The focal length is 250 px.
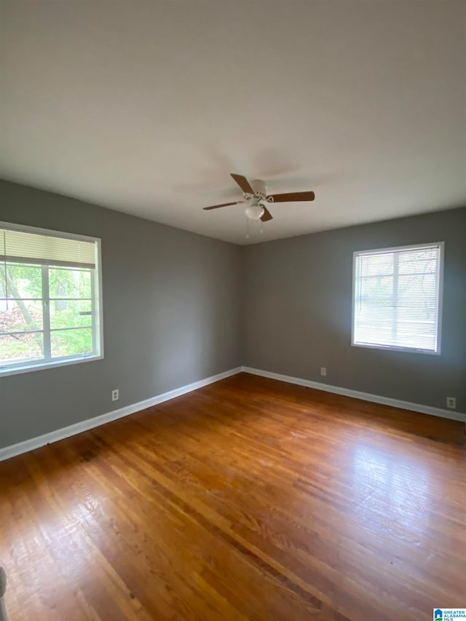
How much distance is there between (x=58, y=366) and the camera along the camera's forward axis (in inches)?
105

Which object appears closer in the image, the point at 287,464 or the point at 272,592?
the point at 272,592

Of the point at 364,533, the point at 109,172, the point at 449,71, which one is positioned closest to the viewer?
the point at 449,71

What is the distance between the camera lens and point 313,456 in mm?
2430

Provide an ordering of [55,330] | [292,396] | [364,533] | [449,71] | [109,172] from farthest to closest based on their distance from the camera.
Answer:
[292,396]
[55,330]
[109,172]
[364,533]
[449,71]

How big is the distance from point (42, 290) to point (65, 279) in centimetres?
24

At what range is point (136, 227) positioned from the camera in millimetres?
3318

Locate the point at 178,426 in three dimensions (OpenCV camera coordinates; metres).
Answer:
(-0.64, 1.37, 3.01)

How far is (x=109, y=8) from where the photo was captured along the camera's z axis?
0.97 metres

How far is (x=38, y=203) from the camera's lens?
2521 mm

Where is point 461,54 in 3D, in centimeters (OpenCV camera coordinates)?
(102, -114, 113)

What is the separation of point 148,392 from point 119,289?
1.45 metres

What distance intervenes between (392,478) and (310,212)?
284 cm

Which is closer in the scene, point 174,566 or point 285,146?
point 174,566

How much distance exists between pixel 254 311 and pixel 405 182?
311cm

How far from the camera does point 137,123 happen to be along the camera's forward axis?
1.58 metres

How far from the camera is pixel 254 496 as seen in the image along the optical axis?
6.37 ft

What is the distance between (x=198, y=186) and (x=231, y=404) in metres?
2.81

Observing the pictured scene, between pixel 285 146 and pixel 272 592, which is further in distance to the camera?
pixel 285 146

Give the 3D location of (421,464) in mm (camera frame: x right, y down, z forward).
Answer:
(1706, 1387, 2301)

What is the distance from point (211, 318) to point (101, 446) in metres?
2.47

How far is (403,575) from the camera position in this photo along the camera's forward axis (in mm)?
1375

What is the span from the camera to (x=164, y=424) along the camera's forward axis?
9.98 ft
